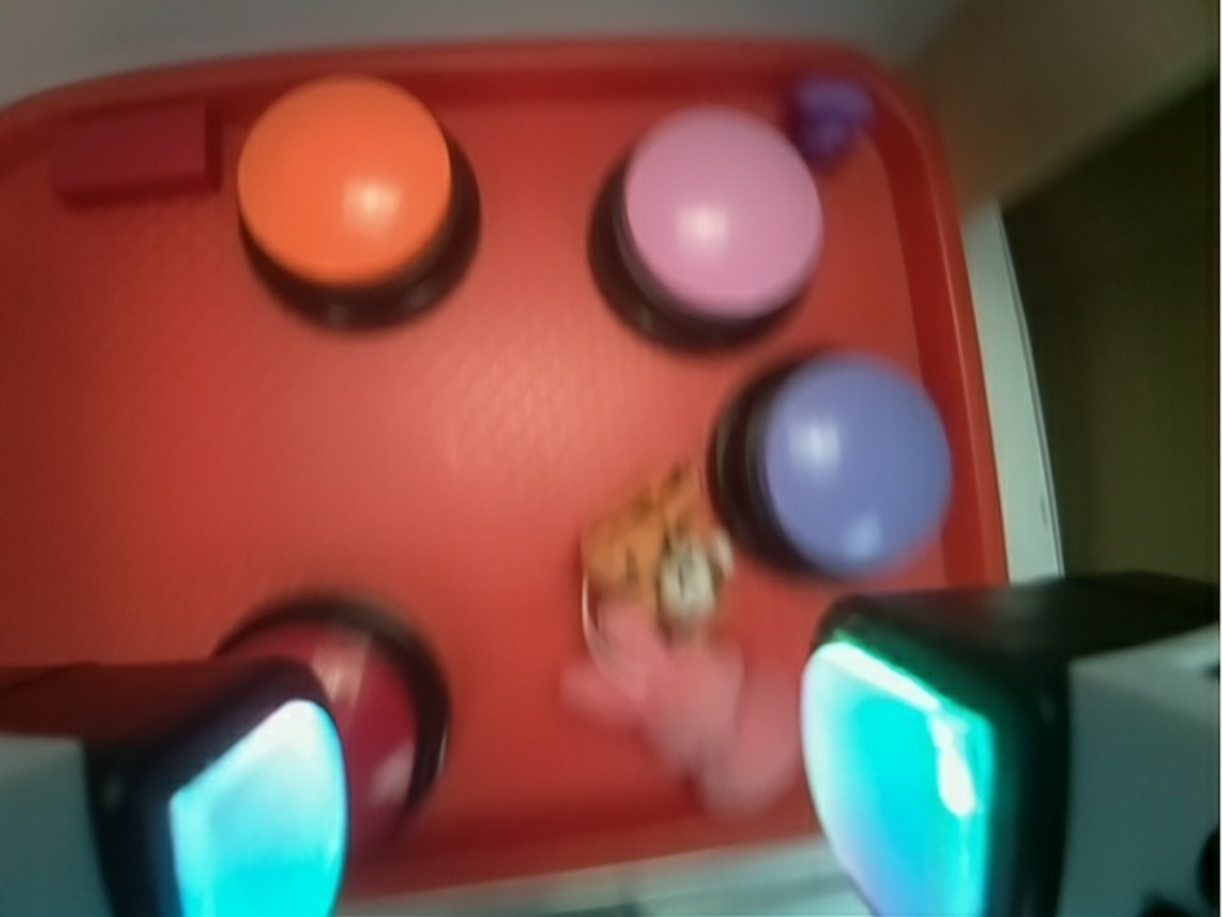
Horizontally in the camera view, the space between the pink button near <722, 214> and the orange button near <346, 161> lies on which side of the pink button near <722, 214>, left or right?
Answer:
left
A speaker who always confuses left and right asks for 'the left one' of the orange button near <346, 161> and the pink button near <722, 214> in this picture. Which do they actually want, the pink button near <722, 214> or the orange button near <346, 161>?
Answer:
the pink button
